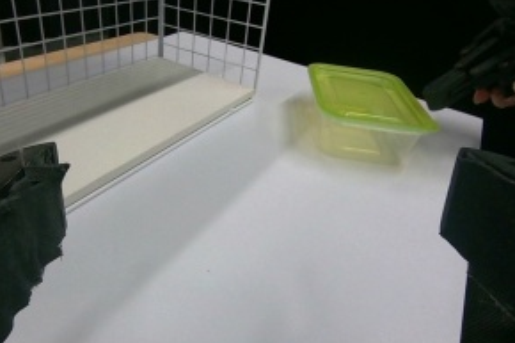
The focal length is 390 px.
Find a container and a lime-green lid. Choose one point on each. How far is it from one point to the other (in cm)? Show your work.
Container: at (375, 118), depth ≈ 34.9 cm
Lime-green lid: at (364, 96), depth ≈ 41.9 cm
Offset across the image ≈ 3.3 cm
Depth offset = 41.9 - 34.9 = 7.0 cm
Distance = √(offset across the image² + depth offset²) = √(3.3² + 7.0²) = 7.7 cm
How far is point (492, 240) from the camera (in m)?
0.075
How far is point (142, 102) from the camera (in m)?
0.416
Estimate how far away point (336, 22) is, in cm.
71.2
